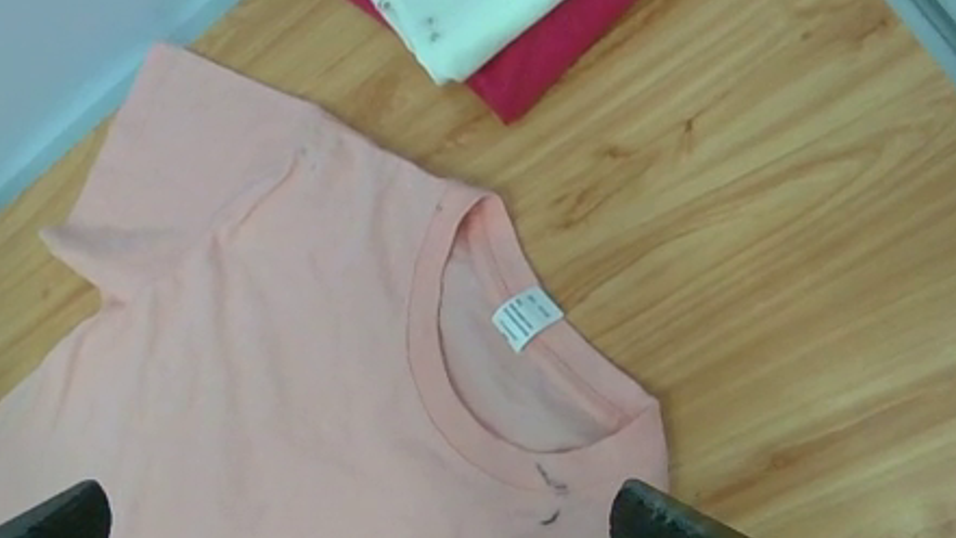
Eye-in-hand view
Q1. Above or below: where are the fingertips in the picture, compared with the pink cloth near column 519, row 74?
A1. below

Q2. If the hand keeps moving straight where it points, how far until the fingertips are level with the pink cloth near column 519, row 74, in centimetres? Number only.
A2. 34.1

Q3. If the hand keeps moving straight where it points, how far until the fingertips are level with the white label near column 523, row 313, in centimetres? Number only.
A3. 24.4

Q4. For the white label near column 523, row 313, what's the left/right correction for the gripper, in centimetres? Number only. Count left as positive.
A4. -8.5

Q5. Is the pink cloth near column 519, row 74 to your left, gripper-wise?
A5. nope

